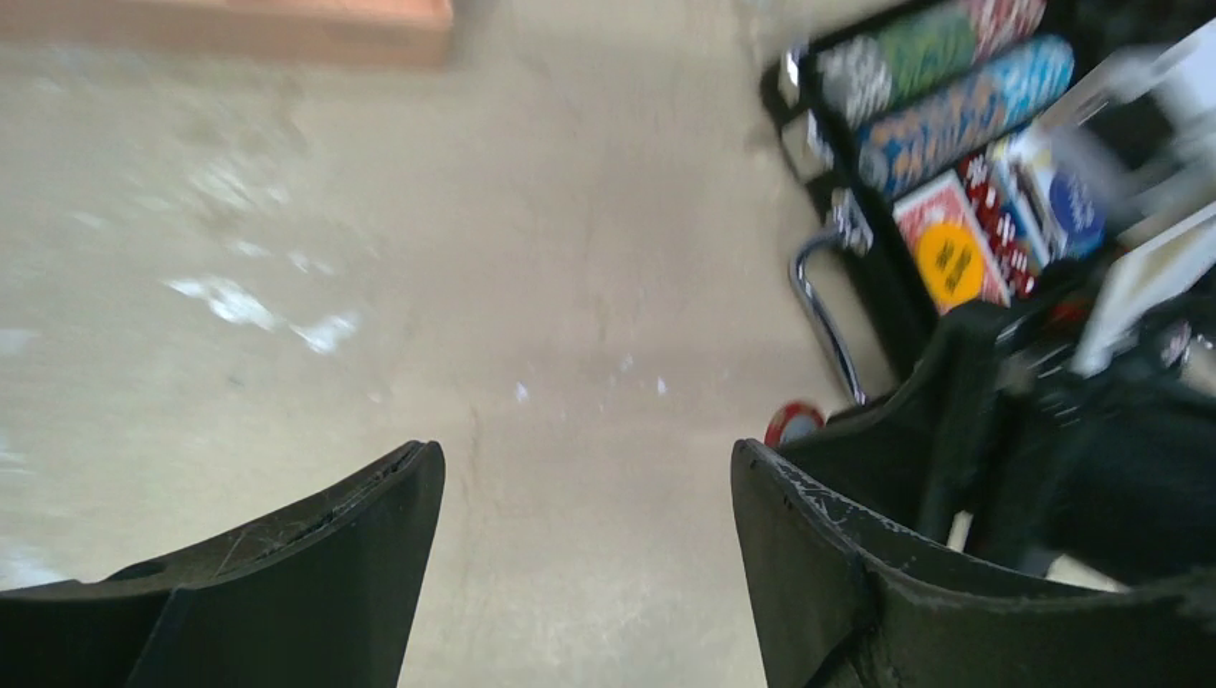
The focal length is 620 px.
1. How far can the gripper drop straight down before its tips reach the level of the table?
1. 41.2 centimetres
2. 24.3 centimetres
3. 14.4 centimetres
3
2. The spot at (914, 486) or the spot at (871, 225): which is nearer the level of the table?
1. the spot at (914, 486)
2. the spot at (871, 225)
2
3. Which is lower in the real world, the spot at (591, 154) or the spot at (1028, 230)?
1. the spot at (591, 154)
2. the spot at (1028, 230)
1
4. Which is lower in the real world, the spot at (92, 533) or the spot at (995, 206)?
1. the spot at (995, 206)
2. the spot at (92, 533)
2
